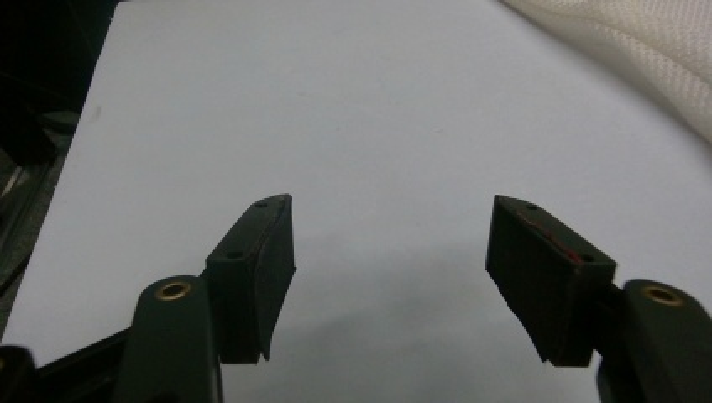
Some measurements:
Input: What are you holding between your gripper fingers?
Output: Nothing, the gripper is empty
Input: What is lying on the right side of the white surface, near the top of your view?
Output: A piece of white textured fabric
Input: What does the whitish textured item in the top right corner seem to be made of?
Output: Woven or mesh-like fabric
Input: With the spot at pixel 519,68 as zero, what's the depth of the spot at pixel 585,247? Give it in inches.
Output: -6.1 in
